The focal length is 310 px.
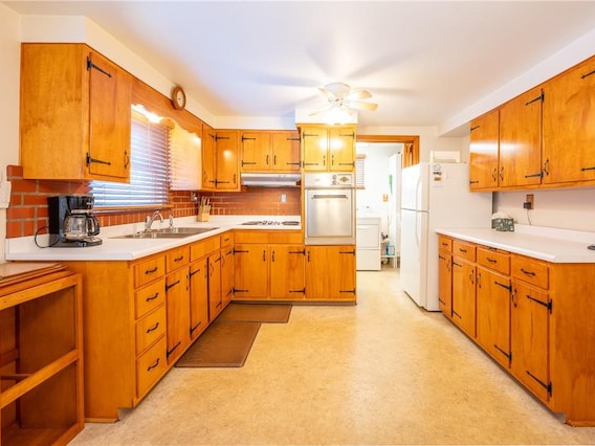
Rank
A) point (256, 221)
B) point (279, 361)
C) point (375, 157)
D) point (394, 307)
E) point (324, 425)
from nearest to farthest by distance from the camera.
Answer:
point (324, 425) < point (279, 361) < point (394, 307) < point (256, 221) < point (375, 157)

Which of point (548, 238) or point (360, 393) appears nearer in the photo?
point (360, 393)

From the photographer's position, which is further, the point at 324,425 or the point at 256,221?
the point at 256,221

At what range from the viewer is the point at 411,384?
81.9 inches

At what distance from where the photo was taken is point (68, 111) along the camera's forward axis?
1914mm

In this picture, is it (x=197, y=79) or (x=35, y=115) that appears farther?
(x=197, y=79)

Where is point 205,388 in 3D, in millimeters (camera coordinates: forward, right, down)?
(2114, -609, 1110)

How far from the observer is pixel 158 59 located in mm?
2511

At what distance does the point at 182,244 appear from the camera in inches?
93.9

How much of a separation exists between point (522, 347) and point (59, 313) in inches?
109

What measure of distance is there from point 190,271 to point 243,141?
2.13 metres

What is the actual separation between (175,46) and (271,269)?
2.43m

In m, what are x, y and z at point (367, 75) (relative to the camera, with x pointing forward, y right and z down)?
(2.67, 0.61, -1.27)

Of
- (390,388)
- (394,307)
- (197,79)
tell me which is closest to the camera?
(390,388)

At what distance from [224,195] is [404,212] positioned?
2.46 m

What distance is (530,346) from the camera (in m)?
1.88

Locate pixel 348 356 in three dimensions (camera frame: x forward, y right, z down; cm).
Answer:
(250, 41, 108)

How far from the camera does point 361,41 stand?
6.95ft

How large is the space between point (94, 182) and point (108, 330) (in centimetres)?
116

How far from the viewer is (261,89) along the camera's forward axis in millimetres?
3073

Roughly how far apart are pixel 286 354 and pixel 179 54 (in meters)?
2.51

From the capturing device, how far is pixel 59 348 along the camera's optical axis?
175cm

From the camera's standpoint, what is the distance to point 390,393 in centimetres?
199
